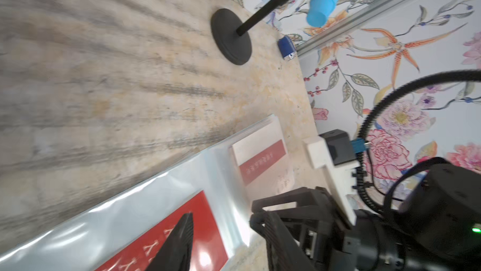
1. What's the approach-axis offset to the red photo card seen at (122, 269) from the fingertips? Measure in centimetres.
2.8 centimetres
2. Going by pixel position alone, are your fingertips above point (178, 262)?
yes
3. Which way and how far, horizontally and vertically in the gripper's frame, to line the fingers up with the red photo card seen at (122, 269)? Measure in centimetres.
10.0 centimetres left, then 10.0 centimetres down
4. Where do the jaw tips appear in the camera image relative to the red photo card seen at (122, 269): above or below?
above
